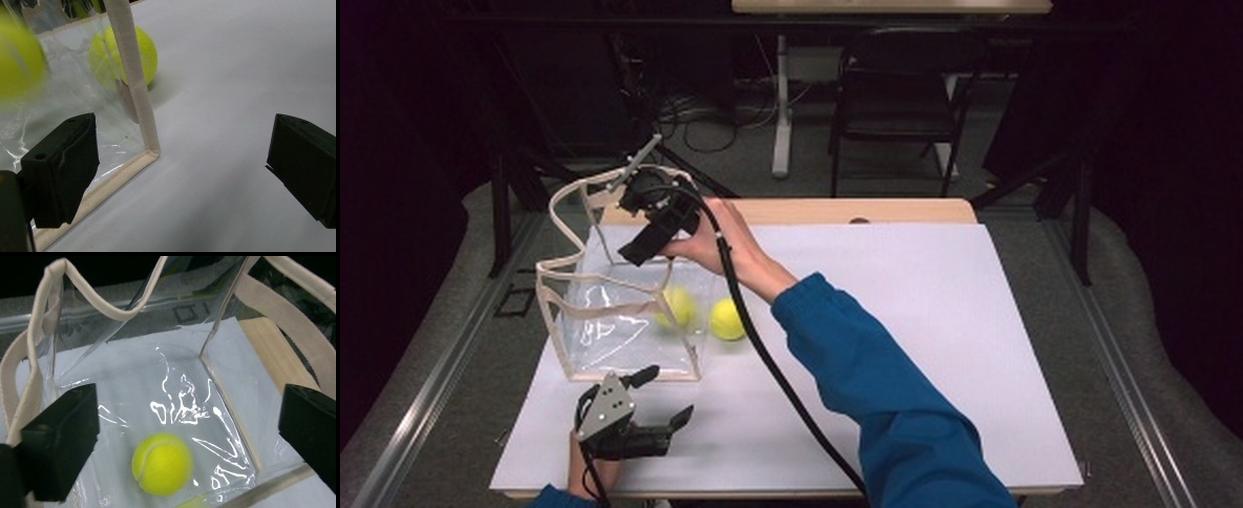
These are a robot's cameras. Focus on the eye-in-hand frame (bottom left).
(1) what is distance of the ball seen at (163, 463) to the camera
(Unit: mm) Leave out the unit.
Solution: 247
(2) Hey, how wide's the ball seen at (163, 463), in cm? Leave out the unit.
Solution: 6.9
